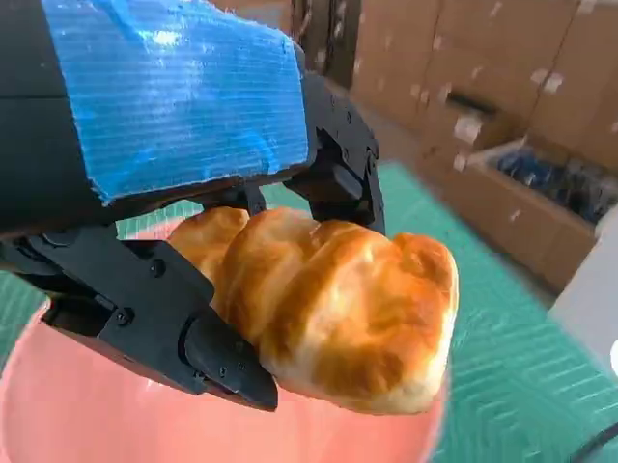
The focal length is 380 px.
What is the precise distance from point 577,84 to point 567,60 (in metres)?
0.099

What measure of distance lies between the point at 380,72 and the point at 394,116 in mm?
270

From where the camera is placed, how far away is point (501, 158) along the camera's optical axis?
1558 mm

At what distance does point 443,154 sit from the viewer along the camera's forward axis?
173.8 cm

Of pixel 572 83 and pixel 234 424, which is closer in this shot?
pixel 234 424

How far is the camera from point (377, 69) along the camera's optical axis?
2241 millimetres

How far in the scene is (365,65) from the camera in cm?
232.5

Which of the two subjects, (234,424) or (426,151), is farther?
(426,151)

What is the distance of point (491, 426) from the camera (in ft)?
0.827

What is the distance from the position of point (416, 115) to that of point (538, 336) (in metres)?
1.949

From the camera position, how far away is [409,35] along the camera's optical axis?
196.3 centimetres

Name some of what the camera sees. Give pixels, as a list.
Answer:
- bread (329, 309)

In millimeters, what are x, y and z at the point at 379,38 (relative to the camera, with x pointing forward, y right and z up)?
(2150, 413, 1120)

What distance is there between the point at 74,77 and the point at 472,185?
165.7 cm

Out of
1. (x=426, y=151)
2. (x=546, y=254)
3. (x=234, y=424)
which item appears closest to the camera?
(x=234, y=424)

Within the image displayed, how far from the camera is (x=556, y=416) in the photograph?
0.849 ft

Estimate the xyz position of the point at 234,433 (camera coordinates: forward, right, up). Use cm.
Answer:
(23.5, -4.6, -12.5)

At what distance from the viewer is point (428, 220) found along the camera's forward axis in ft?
1.459
